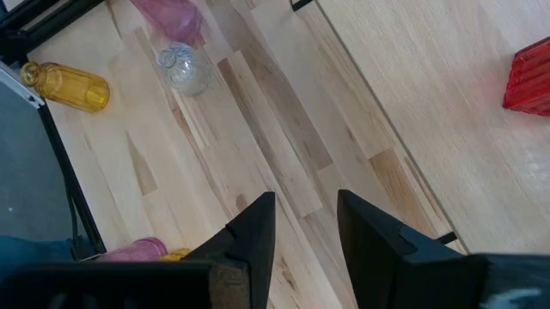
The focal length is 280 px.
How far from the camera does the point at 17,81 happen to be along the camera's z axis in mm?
484

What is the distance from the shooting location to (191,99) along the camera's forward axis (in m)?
0.457

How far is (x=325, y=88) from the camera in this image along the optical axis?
0.419m

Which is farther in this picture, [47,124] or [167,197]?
[47,124]

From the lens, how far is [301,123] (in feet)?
1.385

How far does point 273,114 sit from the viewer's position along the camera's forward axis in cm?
43.1

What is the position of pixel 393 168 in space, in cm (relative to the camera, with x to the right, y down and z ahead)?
(15.9, 1.9, 39.4)

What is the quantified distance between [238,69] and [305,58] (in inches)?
4.24

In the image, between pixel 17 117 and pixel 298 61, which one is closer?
pixel 298 61

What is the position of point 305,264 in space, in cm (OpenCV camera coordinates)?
(3.6, 16.0, 40.8)

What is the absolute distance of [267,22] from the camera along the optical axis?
44.1 centimetres

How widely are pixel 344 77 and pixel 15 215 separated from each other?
0.614 meters

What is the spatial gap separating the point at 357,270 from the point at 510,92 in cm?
24.8

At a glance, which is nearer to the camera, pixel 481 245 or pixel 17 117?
pixel 481 245

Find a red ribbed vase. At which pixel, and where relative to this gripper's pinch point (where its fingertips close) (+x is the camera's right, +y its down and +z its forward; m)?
[528, 77], offset (0.187, -0.081, 0.111)

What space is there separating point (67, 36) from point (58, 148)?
20.7cm

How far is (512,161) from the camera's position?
23.8 cm

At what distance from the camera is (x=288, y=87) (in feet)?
1.408
